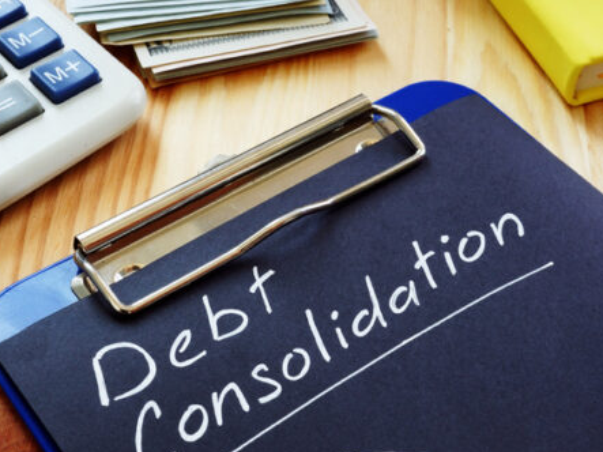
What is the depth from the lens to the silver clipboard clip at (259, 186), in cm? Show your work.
Edge pixels: (76, 291), (406, 121)
Physical size parallel to the image plane ~ 9.6 cm
Size in the image = sqrt((406 - 76)**2 + (291 - 121)**2) = 371 px
Focal length ~ 1020 px
Depth = focal length * physical size / size in the image = 1020 * 9.6 / 371 = 26.4 cm
